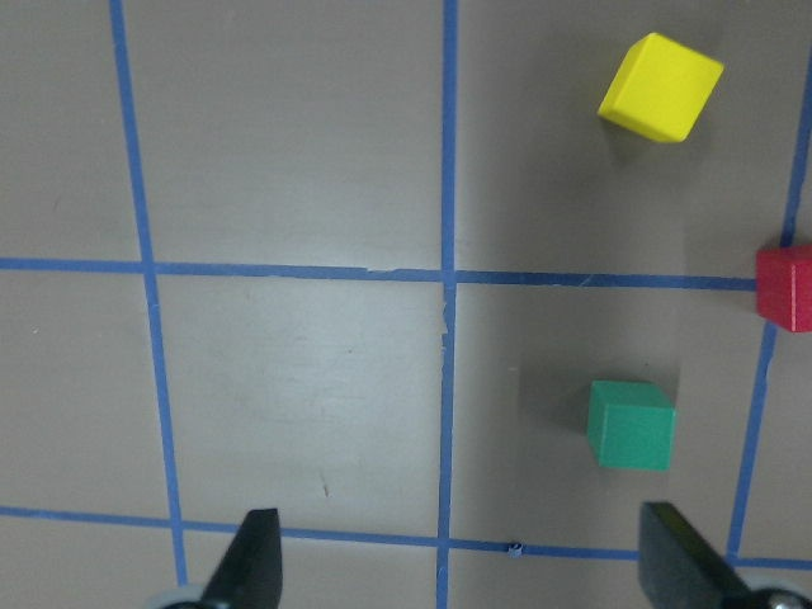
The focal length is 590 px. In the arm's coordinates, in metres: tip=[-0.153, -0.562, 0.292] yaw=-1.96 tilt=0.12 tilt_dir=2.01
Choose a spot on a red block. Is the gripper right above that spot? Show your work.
Red block: at (782, 269)
Going straight down, the gripper lands at: (460, 302)
Gap right in the image ≈ 0.214 m
Gap up in the image ≈ 0.029 m
Image right, in the arm's axes = (cos(yaw), sin(yaw)) = (cos(-1.96), sin(-1.96)) = (-0.379, -0.925)
Image up, in the arm's axes = (-sin(yaw), cos(yaw)) = (0.925, -0.379)
Move = gap right × image right + gap up × image up = 0.214 × (-0.379, -0.925) + 0.029 × (0.925, -0.379) = (-0.054, -0.209) m
Goal = tip + move = (-0.153, -0.562) + (-0.054, -0.209) = (-0.207, -0.771) m
Length of the move = √((-0.054)² + (-0.209)²) = 0.216 m
Lined up (within 0.02 m)? 0.216 ≥ 0.02, so no
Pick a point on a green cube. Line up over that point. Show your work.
Green cube: at (632, 418)
Going straight down, the gripper lands at: (460, 302)
Gap right in the image ≈ 0.120 m
Gap up in the image ≈ -0.074 m
Image right, in the arm's axes = (cos(yaw), sin(yaw)) = (cos(-1.96), sin(-1.96)) = (-0.379, -0.925)
Image up, in the arm's axes = (-sin(yaw), cos(yaw)) = (0.925, -0.379)
Move = gap right × image right + gap up × image up = 0.120 × (-0.379, -0.925) + (-0.074) × (0.925, -0.379) = (-0.114, -0.083) m
Goal = tip + move = (-0.153, -0.562) + (-0.114, -0.083) = (-0.267, -0.645) m
Length of the move = √((-0.114)² + (-0.083)²) = 0.141 m
Lined up to begin with (within 0.02 m)? 0.141 ≥ 0.02, so no
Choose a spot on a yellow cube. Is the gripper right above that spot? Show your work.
Yellow cube: at (664, 83)
Going straight down, the gripper lands at: (460, 302)
Gap right in the image ≈ 0.123 m
Gap up in the image ≈ 0.146 m
Image right, in the arm's axes = (cos(yaw), sin(yaw)) = (cos(-1.96), sin(-1.96)) = (-0.379, -0.925)
Image up, in the arm's axes = (-sin(yaw), cos(yaw)) = (0.925, -0.379)
Move = gap right × image right + gap up × image up = 0.123 × (-0.379, -0.925) + 0.146 × (0.925, -0.379) = (0.088, -0.169) m
Goal = tip + move = (-0.153, -0.562) + (0.088, -0.169) = (-0.065, -0.731) m
Length of the move = √(0.088² + (-0.169)²) = 0.191 m
Lined up (within 0.02 m)? 0.191 ≥ 0.02, so no
